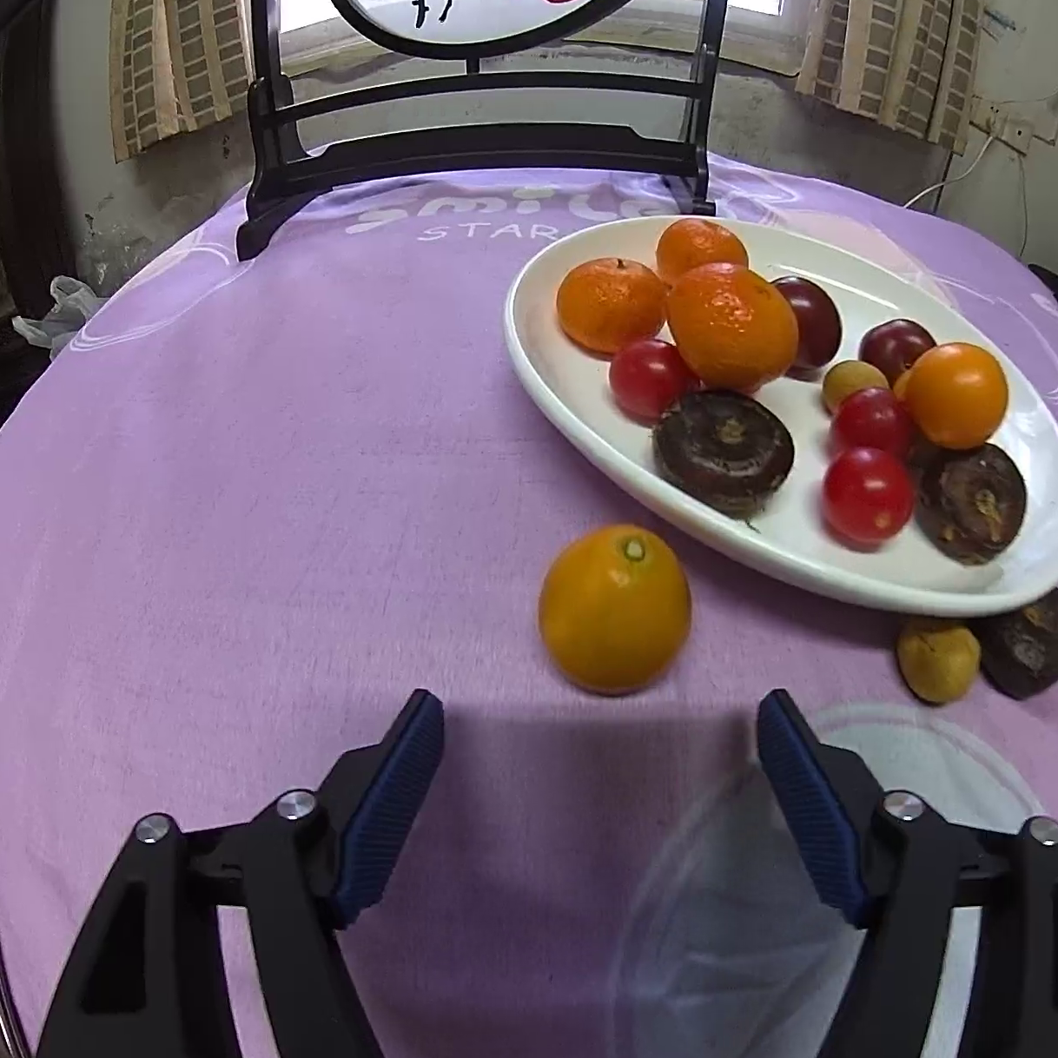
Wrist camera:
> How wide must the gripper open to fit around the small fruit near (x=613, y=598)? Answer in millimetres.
35mm
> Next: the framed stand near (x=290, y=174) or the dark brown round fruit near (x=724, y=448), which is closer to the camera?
The dark brown round fruit
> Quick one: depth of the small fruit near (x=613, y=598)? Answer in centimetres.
11.1cm
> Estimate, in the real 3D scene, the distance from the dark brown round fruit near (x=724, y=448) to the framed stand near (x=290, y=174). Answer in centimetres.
44.0cm
